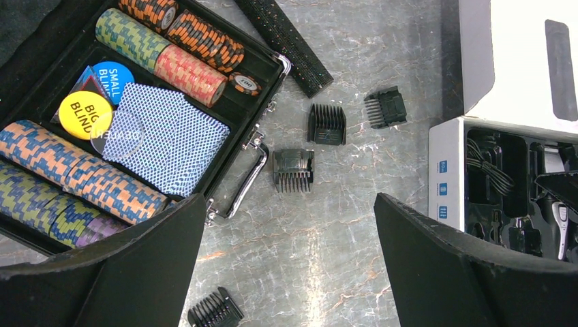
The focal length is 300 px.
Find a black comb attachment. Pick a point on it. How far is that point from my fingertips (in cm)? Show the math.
Where the fingertips would meet: at (289, 201), depth ≈ 14.9 cm
Black comb attachment: at (328, 120), depth ≈ 37.5 cm
Ahead = object depth − fingertip depth = 37.5 − 14.9 = 22.6 cm
Right of the fingertips ≈ 4.5 cm
Down from the fingertips ≈ -7.4 cm
Total distance = √(ahead² + right² + down²) = √(22.6² + 4.5² + (-7.4)²) = 24.2 cm
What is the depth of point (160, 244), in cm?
9.7
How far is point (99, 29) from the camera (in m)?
0.295
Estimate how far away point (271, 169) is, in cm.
36.1
